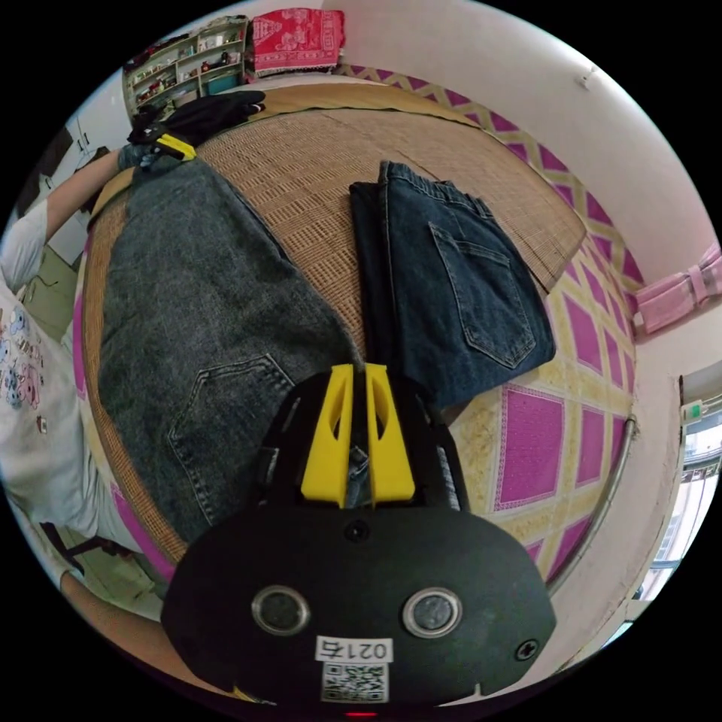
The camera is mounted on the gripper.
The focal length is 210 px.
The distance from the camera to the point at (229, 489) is 160 mm.
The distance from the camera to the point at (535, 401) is 275 mm.
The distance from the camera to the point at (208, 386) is 184 mm.
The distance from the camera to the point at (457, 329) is 204 mm.
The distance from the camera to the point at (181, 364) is 186 mm.
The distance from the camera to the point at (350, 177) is 303 mm.
